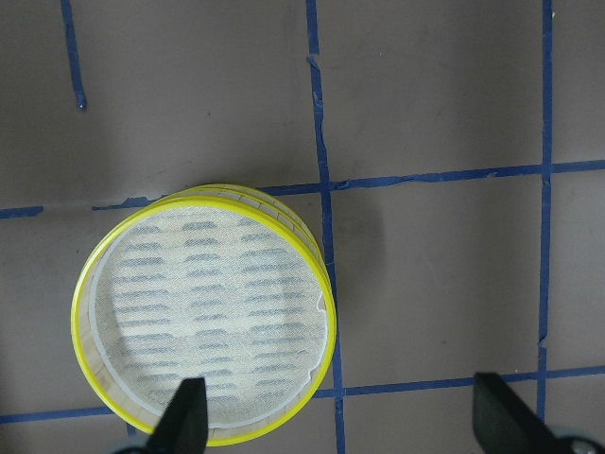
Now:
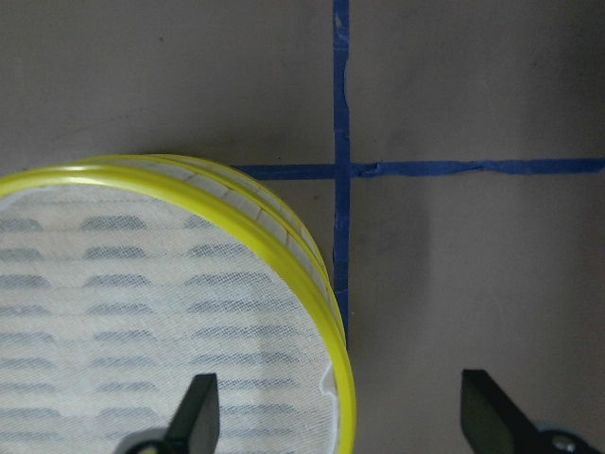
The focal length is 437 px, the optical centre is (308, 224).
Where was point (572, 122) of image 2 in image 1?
[465, 147]
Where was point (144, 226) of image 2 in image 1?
[216, 226]
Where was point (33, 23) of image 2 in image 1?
[131, 109]
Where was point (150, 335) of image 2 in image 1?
[222, 286]
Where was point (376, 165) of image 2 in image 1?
[345, 181]
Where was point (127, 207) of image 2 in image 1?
[207, 216]
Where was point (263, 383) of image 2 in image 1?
[285, 310]
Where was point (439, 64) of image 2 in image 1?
[379, 118]
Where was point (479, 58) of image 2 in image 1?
[404, 113]
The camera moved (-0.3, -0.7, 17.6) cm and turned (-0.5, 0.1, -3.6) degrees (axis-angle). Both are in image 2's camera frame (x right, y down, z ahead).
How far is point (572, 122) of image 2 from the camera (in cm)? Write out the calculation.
In image 1: (465, 147)
Lens distortion: small
With the camera's turn undone = (465, 147) rotated by (0.5, -0.1, 3.6) degrees = (469, 153)
Disparity in x = 469 - 572 = -103 px
Pixels from centre = 469 - 308 = 161 px
Depth = (focal length * move right - pixels from centre * move ahead) / disparity = (437 * (-0.3) - 161 * 17.6) / (-103) = (-131.1 - 2833.6) / (-103) = -2964.7 / (-103) = 28.8 cm
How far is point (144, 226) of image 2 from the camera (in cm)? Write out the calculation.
In image 1: (216, 226)
Lens distortion: small
With the camera's turn undone = (216, 226) rotated by (0.5, -0.1, 3.6) degrees = (215, 216)
Disparity in x = 215 - 144 = 71 px
Pixels from centre = 215 - 308 = -93 px
Depth = (focal length * move right - pixels from centre * move ahead) / disparity = (437 * (-0.3) - (-93) * 17.6) / 71 = (-131.1 - (-1636.8)) / 71 = 1505.7 / 71 = 21.2 cm
